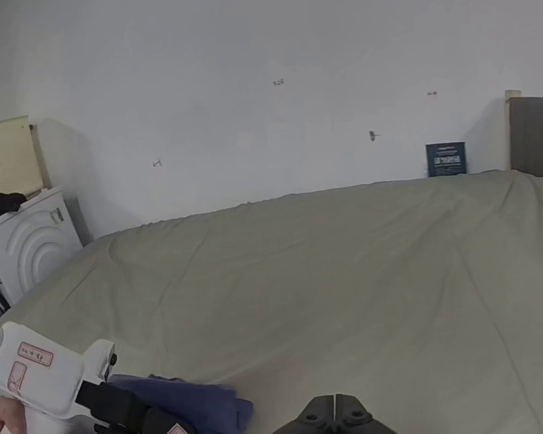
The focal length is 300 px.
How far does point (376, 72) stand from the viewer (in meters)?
1.089

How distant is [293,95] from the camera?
1.189m

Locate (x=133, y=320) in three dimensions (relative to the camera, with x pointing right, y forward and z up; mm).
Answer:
(-293, 565, -196)

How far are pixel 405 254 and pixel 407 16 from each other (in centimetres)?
103.8

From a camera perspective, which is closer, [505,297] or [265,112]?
[505,297]

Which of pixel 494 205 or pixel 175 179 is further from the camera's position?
pixel 175 179

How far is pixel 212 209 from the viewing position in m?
1.422

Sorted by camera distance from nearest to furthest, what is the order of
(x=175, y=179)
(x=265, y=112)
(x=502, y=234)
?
(x=502, y=234) < (x=265, y=112) < (x=175, y=179)

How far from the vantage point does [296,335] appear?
405 millimetres

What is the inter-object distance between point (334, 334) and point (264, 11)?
1.248 metres

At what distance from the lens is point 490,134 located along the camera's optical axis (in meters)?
1.041

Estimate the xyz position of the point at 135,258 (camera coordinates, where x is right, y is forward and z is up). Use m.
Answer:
(-0.443, 0.927, -0.118)

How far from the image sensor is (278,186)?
4.338 ft

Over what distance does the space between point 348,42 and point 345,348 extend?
3.767 ft

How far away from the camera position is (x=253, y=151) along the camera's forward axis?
1.296m

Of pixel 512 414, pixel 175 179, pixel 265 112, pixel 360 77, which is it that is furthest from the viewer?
pixel 175 179

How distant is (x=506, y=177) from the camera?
0.828m

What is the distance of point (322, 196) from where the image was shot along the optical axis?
42.81 inches

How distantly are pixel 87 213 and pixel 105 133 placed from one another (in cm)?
48.1

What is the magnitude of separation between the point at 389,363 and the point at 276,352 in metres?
0.152

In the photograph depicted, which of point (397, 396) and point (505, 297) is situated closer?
point (397, 396)

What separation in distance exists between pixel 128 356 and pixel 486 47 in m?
1.544

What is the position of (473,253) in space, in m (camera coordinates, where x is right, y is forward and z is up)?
(0.368, 0.468, -0.057)
